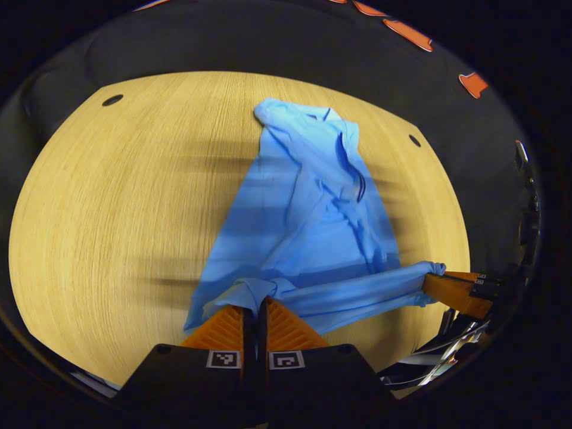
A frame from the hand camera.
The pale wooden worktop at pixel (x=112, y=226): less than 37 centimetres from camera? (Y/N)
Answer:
Y
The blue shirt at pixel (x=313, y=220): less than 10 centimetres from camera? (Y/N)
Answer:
N
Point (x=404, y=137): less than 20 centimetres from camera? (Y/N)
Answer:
N
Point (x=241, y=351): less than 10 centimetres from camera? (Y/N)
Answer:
Y
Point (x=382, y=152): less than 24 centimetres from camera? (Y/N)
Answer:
N
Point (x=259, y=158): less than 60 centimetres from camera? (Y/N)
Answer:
Y
